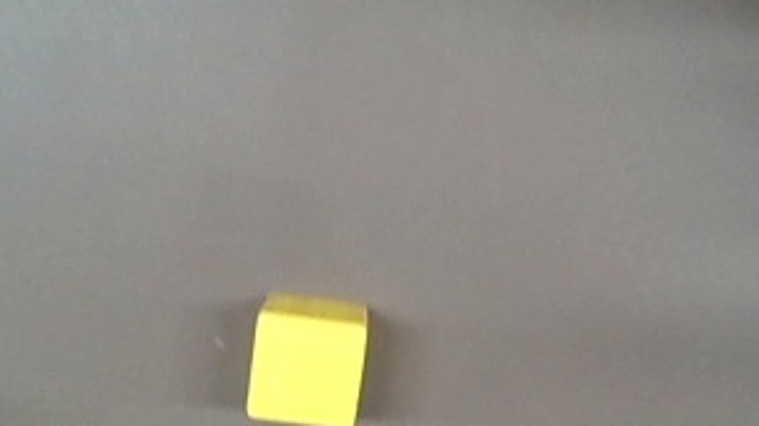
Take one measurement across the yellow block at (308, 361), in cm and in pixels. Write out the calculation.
True size ≈ 5.0 cm
Opposite edges: (253, 354), (363, 368)
Size in pixels = √((363 − 253)² + (368 − 354)²) = 111 px
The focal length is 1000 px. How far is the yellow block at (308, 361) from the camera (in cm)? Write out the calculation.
Distance from the camera = focal length × true size / size in pixels = 1000 × 5.0 / 111 = 45.0 cm
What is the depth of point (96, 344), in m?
0.500
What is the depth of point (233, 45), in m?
0.472
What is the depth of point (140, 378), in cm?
50.3
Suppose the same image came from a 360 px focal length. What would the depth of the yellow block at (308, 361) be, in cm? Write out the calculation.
Distance from the camera = focal length × true size / size in pixels = 360 × 5.0 / 111 = 16.2 cm
